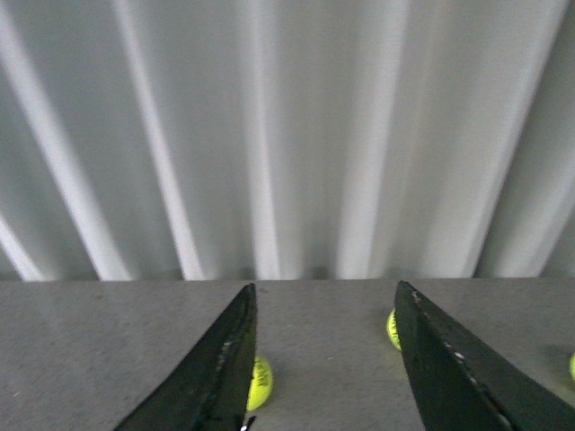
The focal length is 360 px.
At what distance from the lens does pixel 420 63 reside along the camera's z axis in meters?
0.443

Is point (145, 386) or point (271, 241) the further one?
point (271, 241)

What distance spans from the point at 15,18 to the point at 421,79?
0.483 meters

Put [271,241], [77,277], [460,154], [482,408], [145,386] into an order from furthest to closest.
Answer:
[77,277] → [271,241] → [460,154] → [145,386] → [482,408]

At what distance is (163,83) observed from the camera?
0.444 m

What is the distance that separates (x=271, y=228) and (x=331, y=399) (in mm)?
257

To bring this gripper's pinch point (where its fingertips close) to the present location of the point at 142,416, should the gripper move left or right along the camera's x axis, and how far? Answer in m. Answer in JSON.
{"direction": "left", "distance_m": 0.032}

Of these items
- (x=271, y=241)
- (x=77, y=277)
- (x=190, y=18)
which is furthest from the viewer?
(x=77, y=277)

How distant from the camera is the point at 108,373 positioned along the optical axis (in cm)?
48.9

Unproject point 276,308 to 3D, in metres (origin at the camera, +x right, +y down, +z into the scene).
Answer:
(-0.018, 0.146, 0.598)

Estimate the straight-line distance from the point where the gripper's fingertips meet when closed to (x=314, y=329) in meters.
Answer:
0.484

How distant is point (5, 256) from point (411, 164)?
0.717m

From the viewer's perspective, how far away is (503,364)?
69 millimetres

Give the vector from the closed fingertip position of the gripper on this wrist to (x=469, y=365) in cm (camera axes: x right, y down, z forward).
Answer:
(2.6, 0.6, -3.4)

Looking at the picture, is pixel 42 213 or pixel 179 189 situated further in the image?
pixel 42 213

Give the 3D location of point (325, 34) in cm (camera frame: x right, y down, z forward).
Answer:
(4.7, -22.7, 43.5)

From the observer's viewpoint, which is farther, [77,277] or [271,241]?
[77,277]

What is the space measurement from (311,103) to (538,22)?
272mm

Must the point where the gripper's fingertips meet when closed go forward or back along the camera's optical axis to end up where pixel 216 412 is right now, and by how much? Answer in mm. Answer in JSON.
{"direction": "back", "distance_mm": 32}

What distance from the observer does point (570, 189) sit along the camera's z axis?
1.742 ft

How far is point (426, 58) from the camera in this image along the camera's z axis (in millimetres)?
444

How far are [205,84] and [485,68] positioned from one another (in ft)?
1.166

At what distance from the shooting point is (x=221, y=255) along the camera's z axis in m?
0.628

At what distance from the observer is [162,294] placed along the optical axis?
2.039 ft

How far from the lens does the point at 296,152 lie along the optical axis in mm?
509

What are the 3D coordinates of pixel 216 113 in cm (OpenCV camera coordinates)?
(-9.5, -14.5, 48.4)

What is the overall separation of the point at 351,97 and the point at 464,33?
0.496 ft
